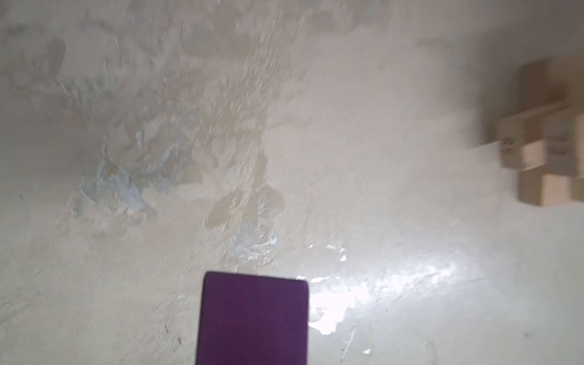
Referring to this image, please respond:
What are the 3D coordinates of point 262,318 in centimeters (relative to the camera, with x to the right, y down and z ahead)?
(-0.8, 3.3, 7.7)

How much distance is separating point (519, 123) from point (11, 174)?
272mm

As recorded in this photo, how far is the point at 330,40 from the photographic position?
17.5 cm

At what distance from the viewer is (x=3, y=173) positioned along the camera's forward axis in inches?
5.95

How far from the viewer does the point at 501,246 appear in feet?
0.689

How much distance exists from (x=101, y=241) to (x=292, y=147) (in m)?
0.125

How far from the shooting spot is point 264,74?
17.1 cm

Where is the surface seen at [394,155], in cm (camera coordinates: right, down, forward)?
(5.8, -1.4, 19.0)

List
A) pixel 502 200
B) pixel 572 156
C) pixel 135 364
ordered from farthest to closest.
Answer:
pixel 502 200
pixel 135 364
pixel 572 156

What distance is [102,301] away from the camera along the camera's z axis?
0.169 metres

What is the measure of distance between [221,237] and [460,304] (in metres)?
0.161

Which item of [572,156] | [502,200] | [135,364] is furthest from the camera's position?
[502,200]

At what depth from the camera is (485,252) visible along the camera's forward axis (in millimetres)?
209

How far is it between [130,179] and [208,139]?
0.051 meters

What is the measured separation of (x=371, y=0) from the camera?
17.7 centimetres

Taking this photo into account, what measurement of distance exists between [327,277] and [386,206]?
5.4 cm

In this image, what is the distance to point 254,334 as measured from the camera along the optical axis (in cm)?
7.5

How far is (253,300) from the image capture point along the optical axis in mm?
78

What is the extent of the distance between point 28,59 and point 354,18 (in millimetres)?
177

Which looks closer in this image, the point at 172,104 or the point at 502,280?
the point at 172,104

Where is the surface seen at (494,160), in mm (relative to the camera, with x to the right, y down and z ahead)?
(117, -11, 201)

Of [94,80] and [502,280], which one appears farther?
[502,280]

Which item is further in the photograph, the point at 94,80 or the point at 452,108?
the point at 452,108
